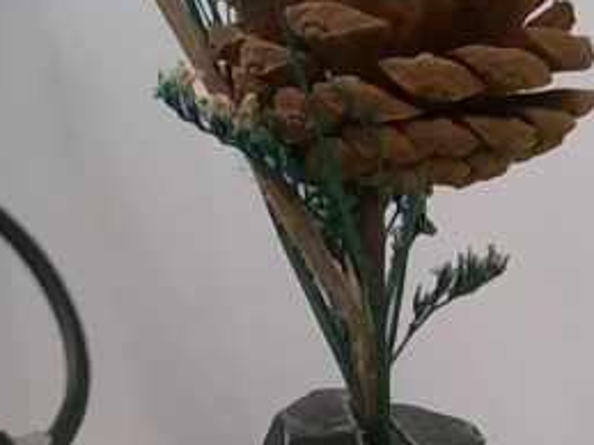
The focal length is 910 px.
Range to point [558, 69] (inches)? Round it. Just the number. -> 4
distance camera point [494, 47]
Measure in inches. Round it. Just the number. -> 4
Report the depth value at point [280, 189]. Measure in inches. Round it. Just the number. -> 4
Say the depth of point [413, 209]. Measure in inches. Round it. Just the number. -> 4
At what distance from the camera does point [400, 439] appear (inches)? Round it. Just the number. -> 3
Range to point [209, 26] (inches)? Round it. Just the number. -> 4
